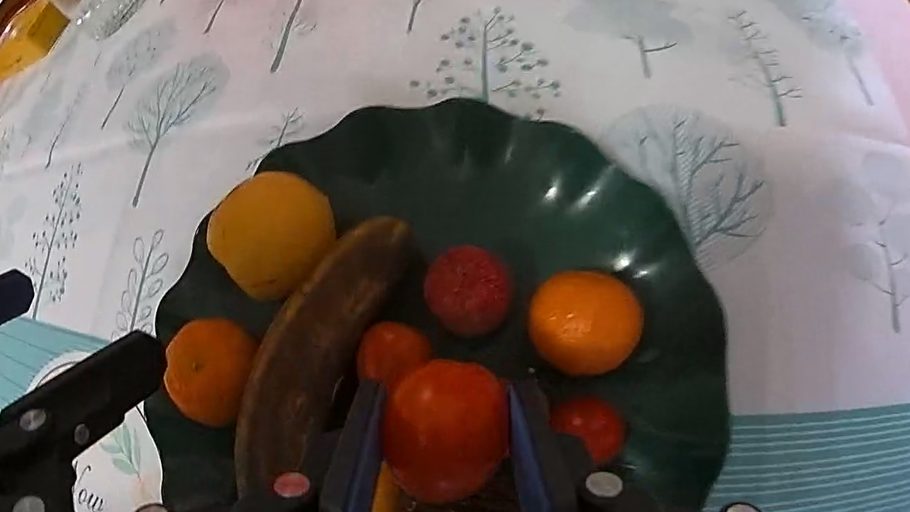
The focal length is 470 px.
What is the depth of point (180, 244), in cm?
23.8
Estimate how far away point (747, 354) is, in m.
0.166
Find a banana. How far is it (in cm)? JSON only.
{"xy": [308, 348], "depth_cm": 16.2}
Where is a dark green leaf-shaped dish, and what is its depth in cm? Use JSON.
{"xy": [471, 173], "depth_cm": 19.8}
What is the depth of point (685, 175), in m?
0.195
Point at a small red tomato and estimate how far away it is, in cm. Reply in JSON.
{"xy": [587, 417], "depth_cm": 14.8}
